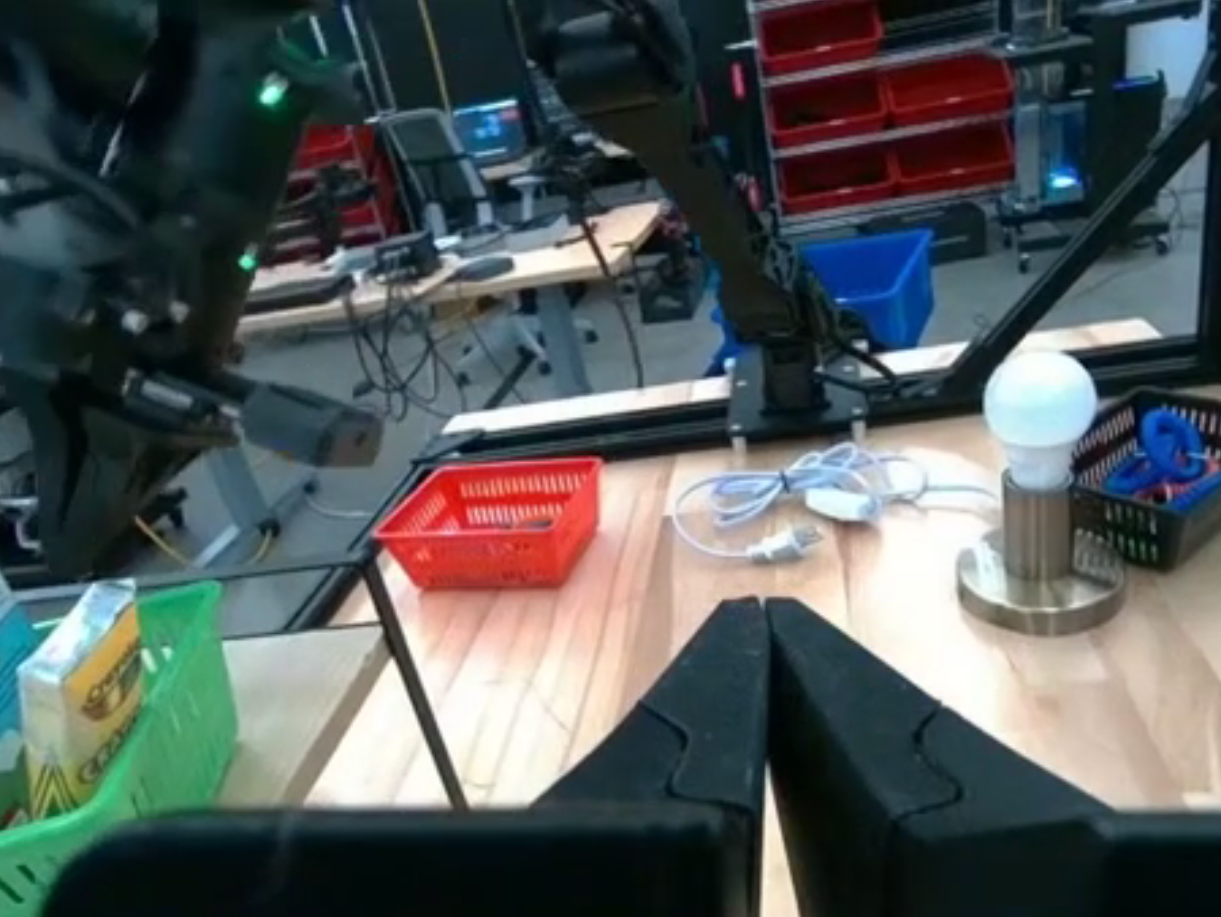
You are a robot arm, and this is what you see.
Q: Does the white bulb at 1043,400 have a width larger than 36 millimetres?
A: Yes.
Q: Can you estimate how long the white bulb at 1043,400 is? Report lengths in mm.
A: 77 millimetres.
Q: Where along the depth axis is the white bulb at 1043,400, counting from the camera? Report lengths in mm.
A: 474 millimetres.
Q: Estimate how far the white bulb at 1043,400 lies from the black basket at 1157,535 in the physical scene. Report lengths in mm.
A: 127 millimetres.
